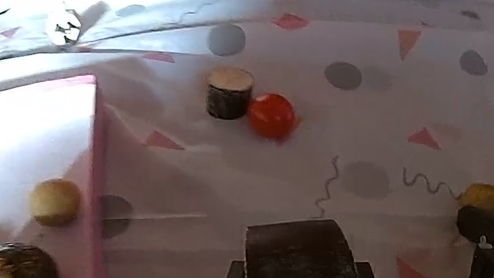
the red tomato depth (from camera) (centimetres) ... 26
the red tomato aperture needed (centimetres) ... 3
